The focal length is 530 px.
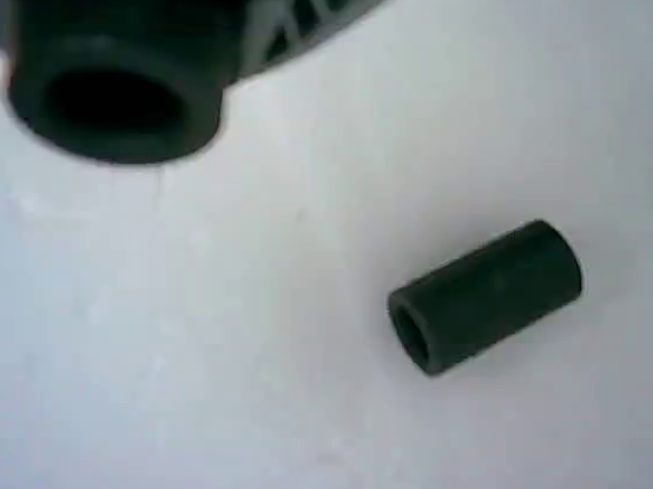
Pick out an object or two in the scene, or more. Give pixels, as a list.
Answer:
- sleeve (112, 97)

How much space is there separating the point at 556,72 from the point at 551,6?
0.089 ft

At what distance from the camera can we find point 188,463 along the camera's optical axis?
0.262 metres

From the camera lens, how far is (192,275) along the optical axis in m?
0.251

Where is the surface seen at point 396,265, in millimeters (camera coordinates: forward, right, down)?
(239, 31, 9)

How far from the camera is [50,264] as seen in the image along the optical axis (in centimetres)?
26.1

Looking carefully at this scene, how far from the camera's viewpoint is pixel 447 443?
24.5 cm

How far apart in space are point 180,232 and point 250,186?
4.0cm

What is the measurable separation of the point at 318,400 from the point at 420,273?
7.5 centimetres

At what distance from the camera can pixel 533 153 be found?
0.226 metres

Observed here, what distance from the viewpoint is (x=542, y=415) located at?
23.8cm

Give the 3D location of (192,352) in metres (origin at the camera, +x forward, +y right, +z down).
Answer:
(0.256, -0.063, 0.051)

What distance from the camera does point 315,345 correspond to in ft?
0.812

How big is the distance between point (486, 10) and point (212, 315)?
181mm

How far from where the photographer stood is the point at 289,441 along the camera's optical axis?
254mm
